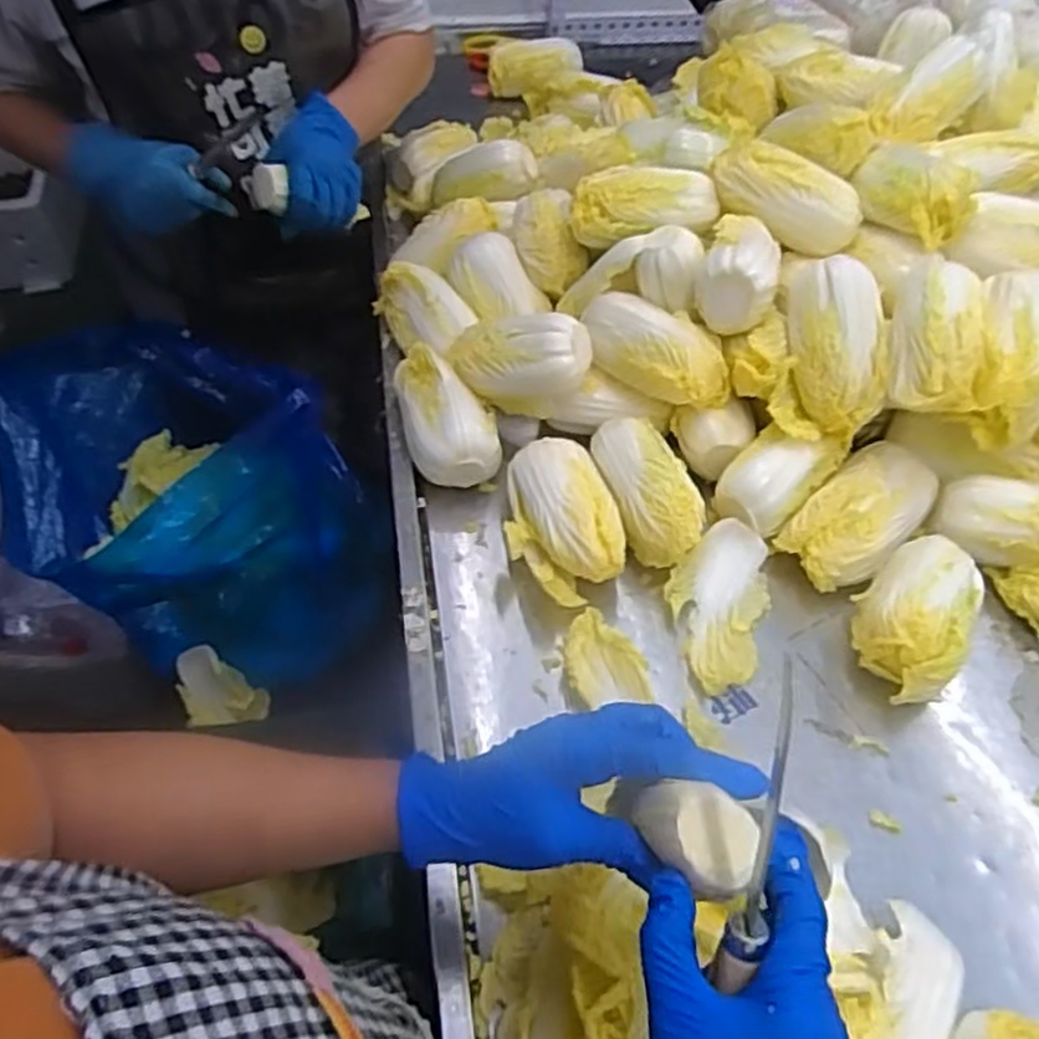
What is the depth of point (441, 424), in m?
0.73
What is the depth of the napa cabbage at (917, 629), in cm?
64.3
